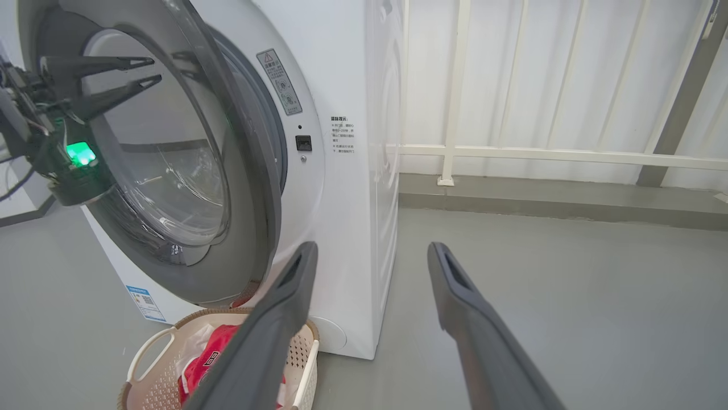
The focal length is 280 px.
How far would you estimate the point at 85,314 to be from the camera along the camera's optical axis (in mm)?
769

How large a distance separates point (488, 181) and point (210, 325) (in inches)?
50.03

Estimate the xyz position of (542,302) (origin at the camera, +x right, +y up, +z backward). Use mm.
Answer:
(496, -203, -757)

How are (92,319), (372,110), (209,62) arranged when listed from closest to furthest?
(209,62) → (372,110) → (92,319)

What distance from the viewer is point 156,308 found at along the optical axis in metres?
0.672

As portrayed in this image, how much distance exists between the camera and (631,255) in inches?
35.77

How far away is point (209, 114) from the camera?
10.14 inches

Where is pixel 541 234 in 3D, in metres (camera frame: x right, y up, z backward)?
(0.680, -0.025, -1.049)

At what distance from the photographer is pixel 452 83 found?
1131 millimetres

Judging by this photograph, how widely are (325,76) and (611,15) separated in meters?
1.299

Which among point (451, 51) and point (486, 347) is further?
point (451, 51)

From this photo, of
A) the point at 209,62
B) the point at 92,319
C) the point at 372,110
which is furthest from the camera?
the point at 92,319

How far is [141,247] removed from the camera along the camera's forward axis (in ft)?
1.638

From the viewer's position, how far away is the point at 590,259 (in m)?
0.908

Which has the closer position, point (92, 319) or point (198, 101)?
point (198, 101)

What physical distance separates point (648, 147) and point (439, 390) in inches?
53.13

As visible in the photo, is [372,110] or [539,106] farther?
[539,106]

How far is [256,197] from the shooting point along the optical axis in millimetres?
287

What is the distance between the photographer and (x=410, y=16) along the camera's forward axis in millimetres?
1093

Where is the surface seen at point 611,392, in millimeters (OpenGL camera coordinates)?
(501, -330, -533)

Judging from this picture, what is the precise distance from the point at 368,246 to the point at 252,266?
0.179 m

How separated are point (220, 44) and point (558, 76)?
1.289m

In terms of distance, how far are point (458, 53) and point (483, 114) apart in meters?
0.297
